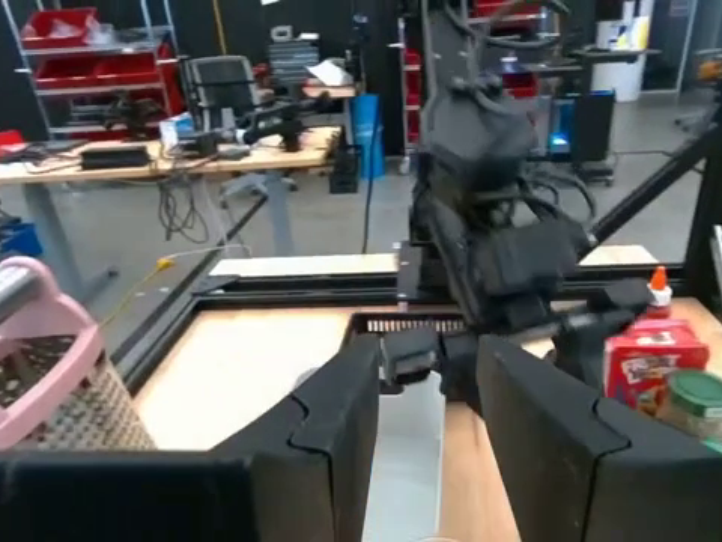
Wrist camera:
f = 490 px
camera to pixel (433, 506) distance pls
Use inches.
Around 16.0 in.
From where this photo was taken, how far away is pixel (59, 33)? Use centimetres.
Around 429.8 cm.
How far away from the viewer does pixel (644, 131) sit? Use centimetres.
Around 415.2 cm.
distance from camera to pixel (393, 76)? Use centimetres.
Around 429.3 cm.
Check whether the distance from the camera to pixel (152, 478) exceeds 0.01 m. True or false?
True.
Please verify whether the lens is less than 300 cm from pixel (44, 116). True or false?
False.
